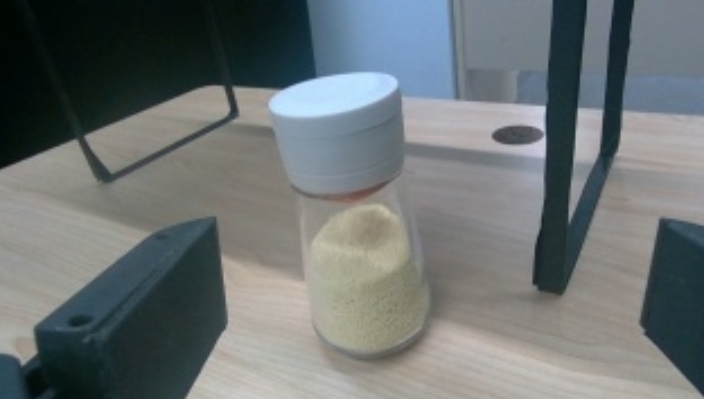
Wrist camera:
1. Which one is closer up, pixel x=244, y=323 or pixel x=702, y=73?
pixel x=244, y=323
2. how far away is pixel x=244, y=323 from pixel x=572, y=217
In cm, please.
24.9 cm
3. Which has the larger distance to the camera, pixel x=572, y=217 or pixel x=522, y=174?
pixel x=522, y=174
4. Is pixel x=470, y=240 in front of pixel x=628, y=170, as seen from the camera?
yep
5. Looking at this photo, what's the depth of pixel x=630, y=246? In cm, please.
35.1 cm
